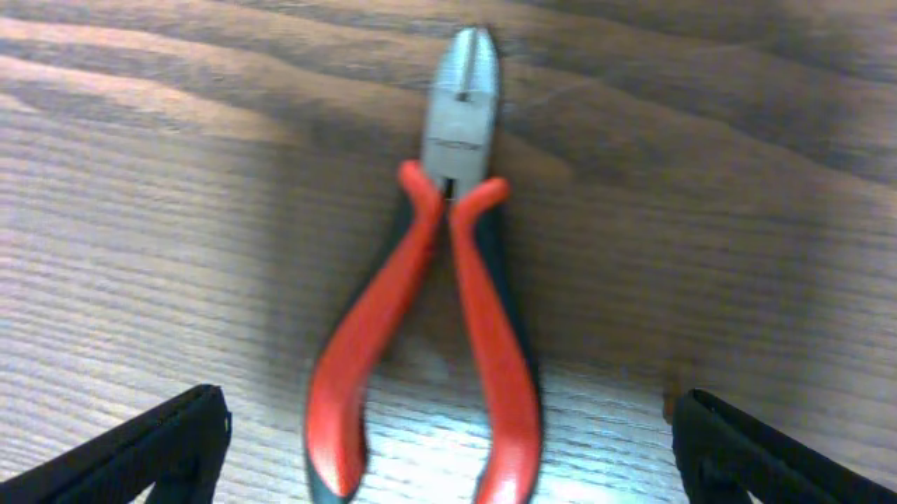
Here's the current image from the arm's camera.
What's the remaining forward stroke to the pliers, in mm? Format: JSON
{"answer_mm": 18}
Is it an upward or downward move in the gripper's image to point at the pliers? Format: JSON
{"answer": "up"}
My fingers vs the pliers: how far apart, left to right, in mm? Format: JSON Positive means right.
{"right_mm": -1}
